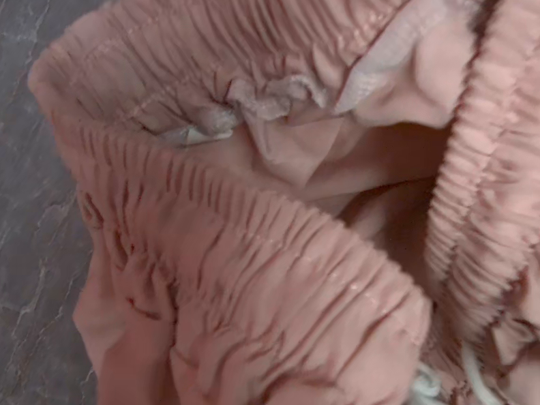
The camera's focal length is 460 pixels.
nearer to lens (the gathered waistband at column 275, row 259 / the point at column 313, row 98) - the gathered waistband at column 275, row 259
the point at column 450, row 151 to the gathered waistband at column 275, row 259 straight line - 5 cm
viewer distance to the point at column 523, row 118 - 9 cm
